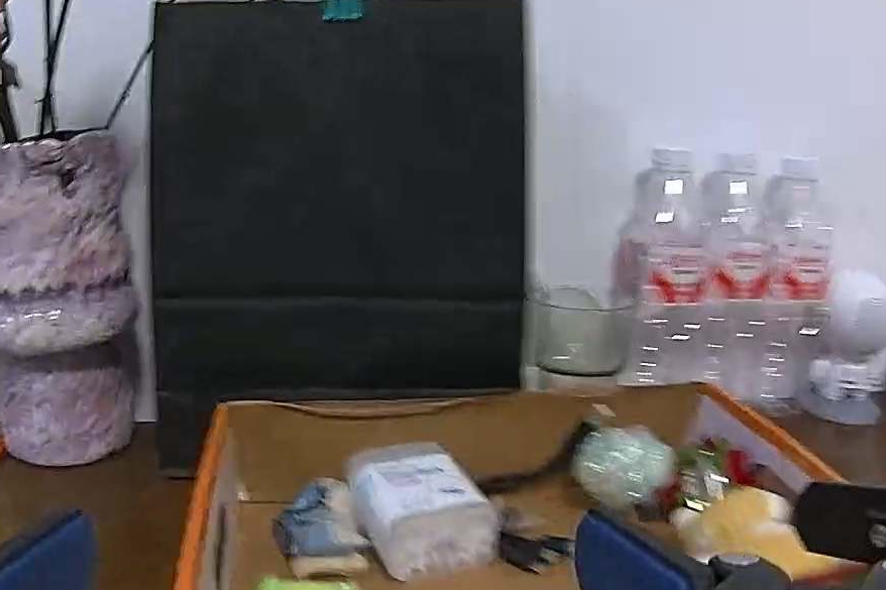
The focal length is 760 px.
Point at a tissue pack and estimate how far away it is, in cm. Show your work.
Position in the image: (423, 511)
Edge pixels: (358, 522), (485, 496)
Size in pixels = sqrt((485 - 358)^2 + (522 - 496)^2) = 130 px
True size: about 7.0 cm
Depth = focal length * true size / size in pixels = 760 * 7.0 / 130 = 40.9 cm
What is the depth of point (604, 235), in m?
0.593
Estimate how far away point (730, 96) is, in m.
0.555
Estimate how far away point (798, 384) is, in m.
0.596
